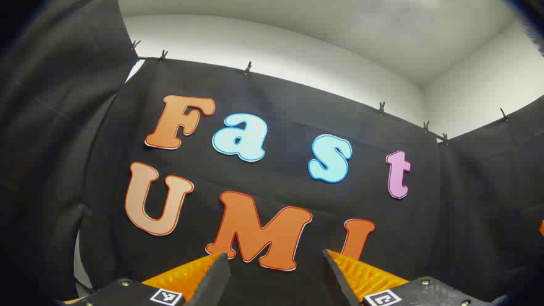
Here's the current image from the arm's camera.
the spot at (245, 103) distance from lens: 30 inches.
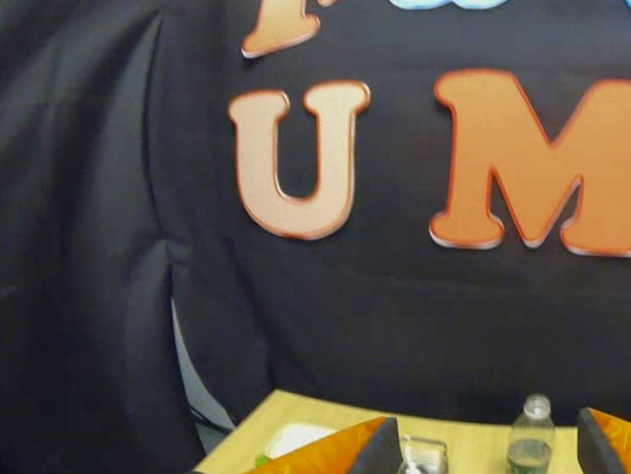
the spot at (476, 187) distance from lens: 20 inches.
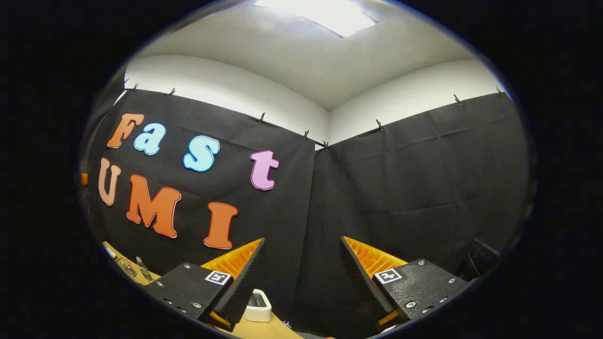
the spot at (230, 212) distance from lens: 27 inches.
